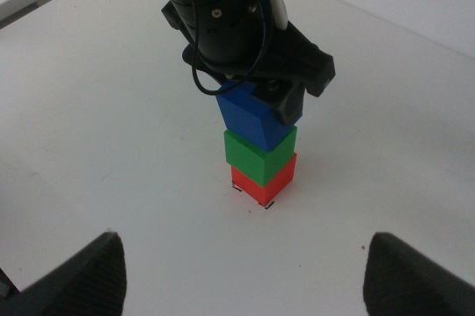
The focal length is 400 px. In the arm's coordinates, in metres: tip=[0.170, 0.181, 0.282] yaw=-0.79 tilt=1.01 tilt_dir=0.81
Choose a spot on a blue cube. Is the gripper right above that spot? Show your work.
Blue cube: pixel (252, 118)
Spot straight below the gripper: below the image
Error right in the image ≈ 0.011 m
Error up in the image ≈ 0.175 m
Image right, in the arm's axes = (cos(yaw), sin(yaw)) = (cos(-0.79), sin(-0.79)) = (0.704, -0.710)
Image up, in the arm's axes = (-sin(yaw), cos(yaw)) = (0.710, 0.704)
Move = error right × image right + error up × image up = 0.011 × (0.704, -0.710) + 0.175 × (0.710, 0.704) = (0.132, 0.115) m
Goal = tip + move = (0.170, 0.181) + (0.132, 0.115) = (0.302, 0.296) m
Distance to move = √(0.132² + 0.115²) = 0.175 m
Lined up (within 0.02 m)? 0.175 ≥ 0.02, so no
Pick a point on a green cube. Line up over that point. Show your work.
Green cube: pixel (260, 152)
Spot straight below the gripper: below the image
Error right in the image ≈ 0.021 m
Error up in the image ≈ 0.182 m
Image right, in the arm's axes = (cos(yaw), sin(yaw)) = (cos(-0.79), sin(-0.79)) = (0.704, -0.710)
Image up, in the arm's axes = (-sin(yaw), cos(yaw)) = (0.710, 0.704)
Move = error right × image right + error up × image up = 0.021 × (0.704, -0.710) + 0.182 × (0.710, 0.704) = (0.144, 0.113) m
Goal = tip + move = (0.170, 0.181) + (0.144, 0.113) = (0.314, 0.294) m
Distance to move = √(0.144² + 0.113²) = 0.183 m
Lined up before the move (within 0.02 m)? 0.183 ≥ 0.02, so no
